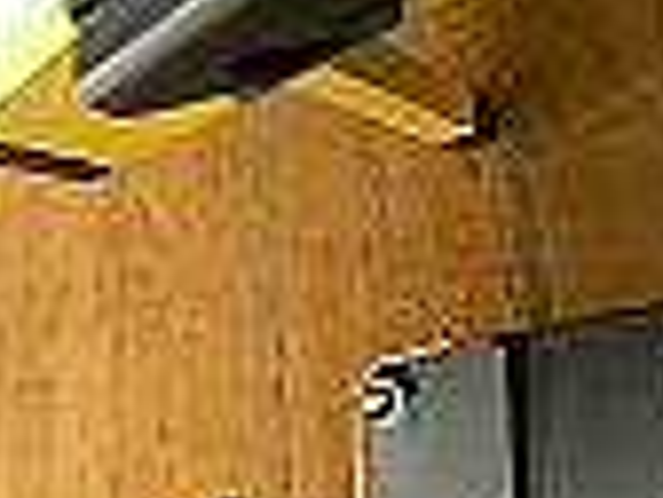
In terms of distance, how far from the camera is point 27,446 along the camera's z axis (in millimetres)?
2372

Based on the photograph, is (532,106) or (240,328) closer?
(532,106)

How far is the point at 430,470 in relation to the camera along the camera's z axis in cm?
81.5

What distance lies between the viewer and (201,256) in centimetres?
176.1

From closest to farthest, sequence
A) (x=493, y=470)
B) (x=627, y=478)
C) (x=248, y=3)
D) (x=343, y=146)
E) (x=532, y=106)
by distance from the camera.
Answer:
(x=248, y=3)
(x=627, y=478)
(x=493, y=470)
(x=532, y=106)
(x=343, y=146)

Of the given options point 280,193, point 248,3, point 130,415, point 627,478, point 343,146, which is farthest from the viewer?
point 130,415

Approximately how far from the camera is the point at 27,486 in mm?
2323

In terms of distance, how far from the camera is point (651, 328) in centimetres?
70.8

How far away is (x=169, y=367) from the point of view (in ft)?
5.881

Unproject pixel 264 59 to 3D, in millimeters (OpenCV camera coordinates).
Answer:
(-37, -106, 397)

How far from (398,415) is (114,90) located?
57.8 centimetres

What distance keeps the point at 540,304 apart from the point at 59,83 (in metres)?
0.760

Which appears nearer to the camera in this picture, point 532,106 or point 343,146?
point 532,106

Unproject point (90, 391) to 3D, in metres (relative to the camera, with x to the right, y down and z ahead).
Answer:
(-0.688, 0.407, 2.095)

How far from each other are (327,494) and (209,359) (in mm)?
483

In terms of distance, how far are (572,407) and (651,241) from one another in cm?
31.7

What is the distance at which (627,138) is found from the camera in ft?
3.214

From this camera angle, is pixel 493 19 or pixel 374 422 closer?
pixel 374 422

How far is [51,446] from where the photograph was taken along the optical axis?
2.239 meters

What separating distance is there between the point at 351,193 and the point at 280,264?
0.807 ft

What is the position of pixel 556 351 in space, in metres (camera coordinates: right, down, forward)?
(0.248, 0.113, 0.780)

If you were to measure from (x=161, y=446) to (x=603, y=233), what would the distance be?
4.009 feet

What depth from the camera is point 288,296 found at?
1.490 metres
